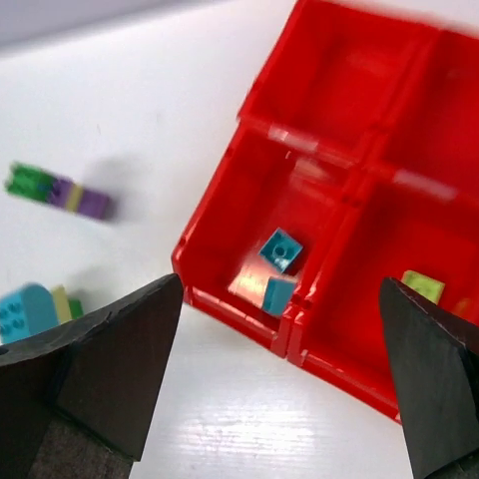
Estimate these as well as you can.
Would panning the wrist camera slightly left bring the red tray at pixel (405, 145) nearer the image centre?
no
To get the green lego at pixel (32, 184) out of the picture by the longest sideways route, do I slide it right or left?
right
